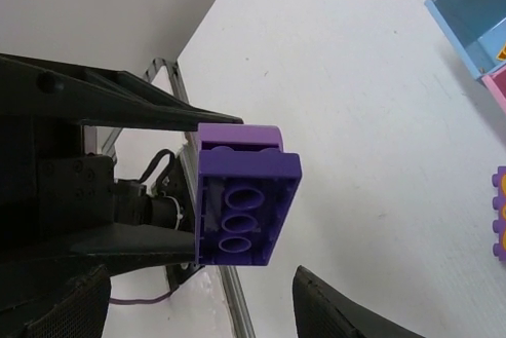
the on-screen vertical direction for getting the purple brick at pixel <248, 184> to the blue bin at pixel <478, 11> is up
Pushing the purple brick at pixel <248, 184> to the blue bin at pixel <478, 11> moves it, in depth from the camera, farther
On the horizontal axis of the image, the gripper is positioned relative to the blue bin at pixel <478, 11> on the left.
